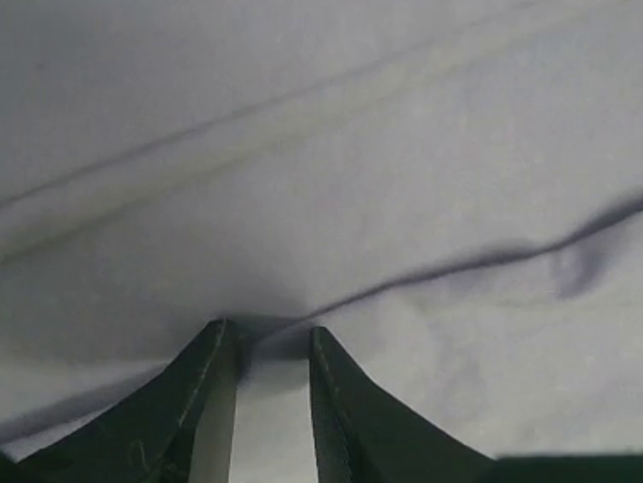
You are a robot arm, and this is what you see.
1. From where the camera sits, does pixel [380, 73] lie nearer than pixel [47, 409]?
Yes.
2. From where the camera sits, does pixel [236, 313] lie nearer than pixel [368, 69]?
No.
3. From where the camera sits, does pixel [177, 102] lie nearer than pixel [42, 389]?
Yes.
4. Say the depth of pixel [66, 353].
14.1 cm.
